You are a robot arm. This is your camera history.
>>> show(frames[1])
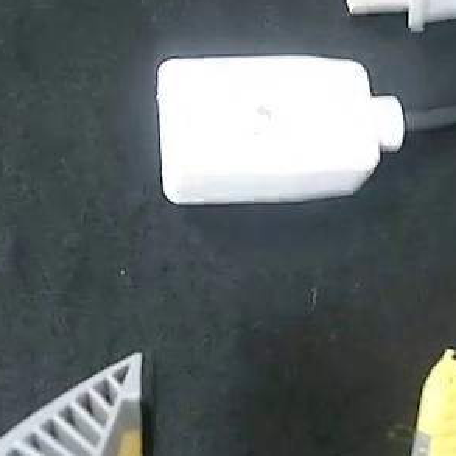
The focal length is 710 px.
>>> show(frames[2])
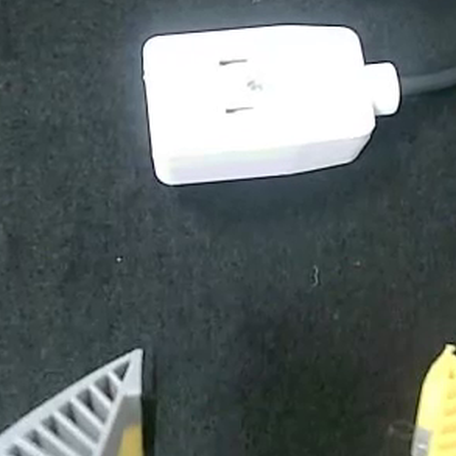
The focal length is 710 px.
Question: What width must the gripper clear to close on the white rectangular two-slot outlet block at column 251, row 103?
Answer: 0.033m

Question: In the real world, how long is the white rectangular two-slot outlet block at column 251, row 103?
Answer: 0.056m

